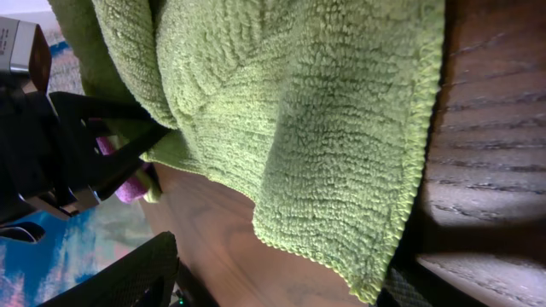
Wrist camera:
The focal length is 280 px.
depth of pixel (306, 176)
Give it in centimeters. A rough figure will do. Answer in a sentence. In this image, the depth of pixel (306, 176) is roughly 8 cm.
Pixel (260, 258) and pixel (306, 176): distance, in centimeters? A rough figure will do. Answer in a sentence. The real-world distance between pixel (260, 258) and pixel (306, 176) is approximately 12 cm.
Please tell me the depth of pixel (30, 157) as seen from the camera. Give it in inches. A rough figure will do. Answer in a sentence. The distance from the camera to pixel (30, 157) is 6 in.
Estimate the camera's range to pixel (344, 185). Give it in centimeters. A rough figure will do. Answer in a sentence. The z-distance from the camera to pixel (344, 185) is 8 cm.
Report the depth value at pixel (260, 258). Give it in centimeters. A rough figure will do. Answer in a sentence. Measured from the camera, pixel (260, 258) is 18 cm away.
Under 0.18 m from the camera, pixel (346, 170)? yes
